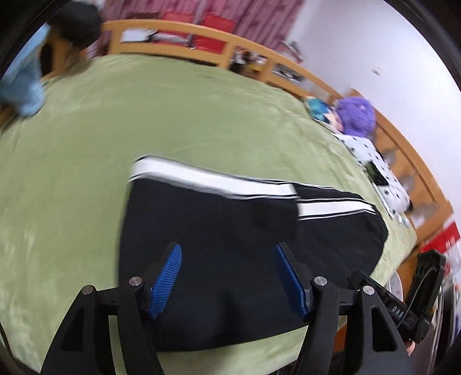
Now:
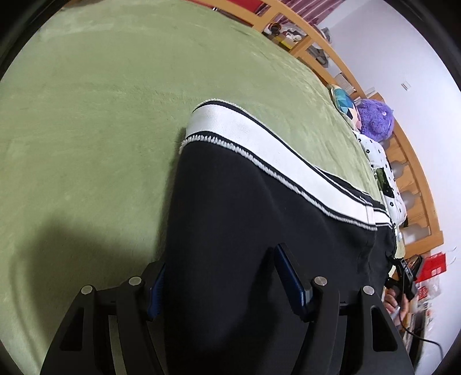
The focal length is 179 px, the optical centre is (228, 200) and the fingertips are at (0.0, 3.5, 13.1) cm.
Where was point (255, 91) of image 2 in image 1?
[203, 135]
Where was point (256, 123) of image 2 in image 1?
[174, 162]
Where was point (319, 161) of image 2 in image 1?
[262, 172]
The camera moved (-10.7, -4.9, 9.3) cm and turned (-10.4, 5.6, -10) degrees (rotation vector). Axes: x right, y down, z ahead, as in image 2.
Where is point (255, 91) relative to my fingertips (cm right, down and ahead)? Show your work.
Same point in image 1: (203, 135)
Lens distortion: too large to triangulate
Depth by eye ~ 26.4 cm
Right of the camera ~ 4.7 cm
Down from the camera ~ -18.9 cm
From the fingertips = (right, down, depth) - fingertips = (4.7, -18.9, 26.4) - (0.0, 3.5, 13.1) = (4.7, -22.4, 13.3) cm
Between the fingers? no
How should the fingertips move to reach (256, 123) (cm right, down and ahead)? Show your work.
Same point in image 1: (174, 162)
Lens distortion: small
With the camera's turn undone = (174, 162) rotated by (10.4, -5.6, 10) degrees = (161, 113)
Parallax in x = 161 - 256 = -95 px
Pixels from centre = 161 - 228 = -67 px
Depth = (focal length * move right - pixels from centre * move ahead) / parallax = (179 * (-10.7) - (-67) * 9.3) / (-95) = (-1915.3 - (-623.1)) / (-95) = -1292.2 / (-95) = 13.6 cm
Right of the camera ~ 2.3 cm
Down from the camera ~ -6.3 cm
From the fingertips = (right, down, depth) - fingertips = (2.3, -6.3, 13.6) - (0.0, 3.5, 13.1) = (2.3, -9.8, 0.5) cm
Between the fingers? no
